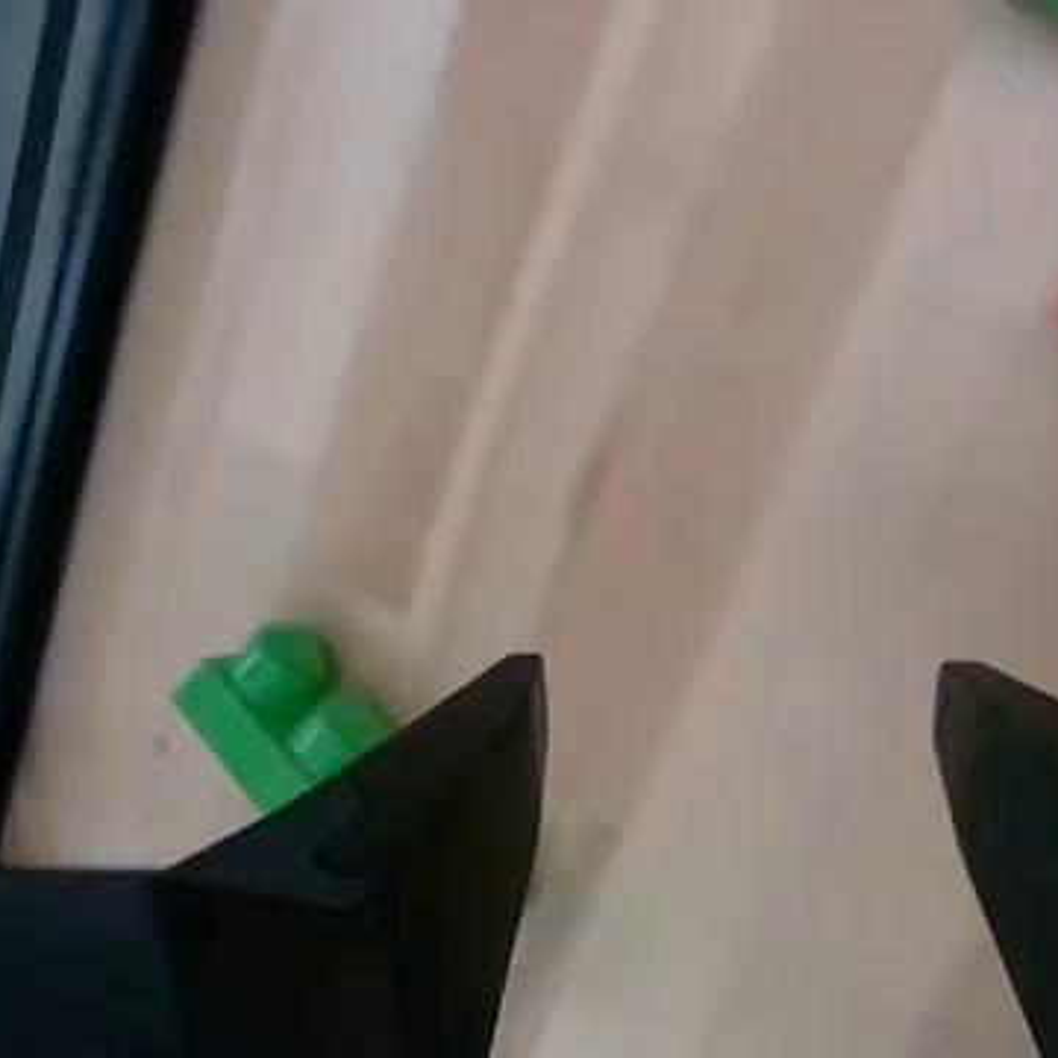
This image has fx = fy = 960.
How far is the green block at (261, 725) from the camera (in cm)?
28.7
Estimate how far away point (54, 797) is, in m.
0.376
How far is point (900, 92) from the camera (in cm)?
23.6
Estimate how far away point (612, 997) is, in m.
0.288
